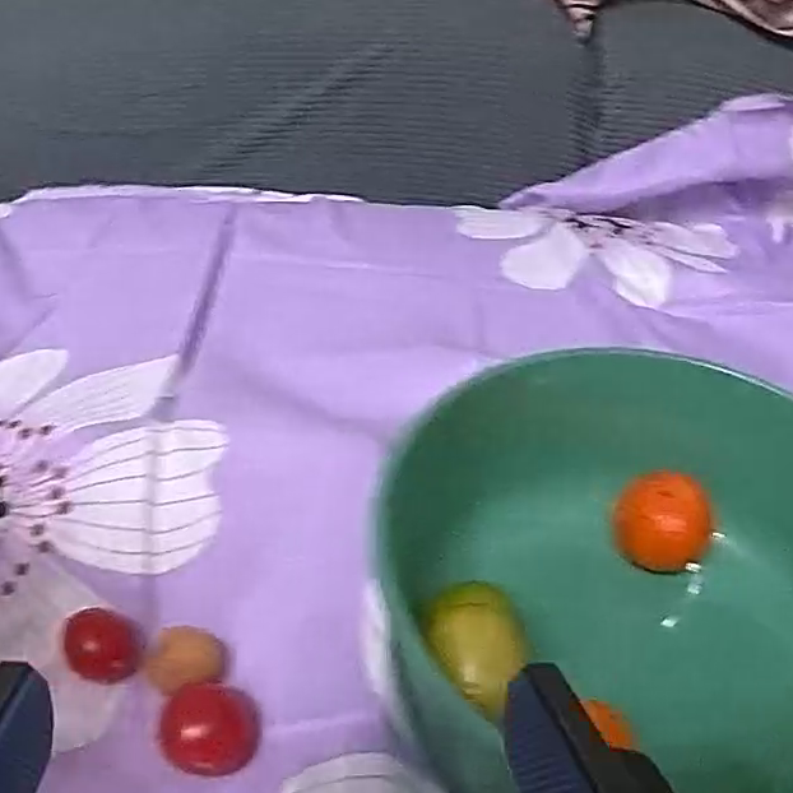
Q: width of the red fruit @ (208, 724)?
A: 3.2 centimeters
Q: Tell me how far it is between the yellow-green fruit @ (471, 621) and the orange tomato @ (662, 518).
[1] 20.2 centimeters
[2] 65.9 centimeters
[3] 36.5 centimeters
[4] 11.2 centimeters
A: 4
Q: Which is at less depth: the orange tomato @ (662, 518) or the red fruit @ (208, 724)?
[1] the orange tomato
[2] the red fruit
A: 2
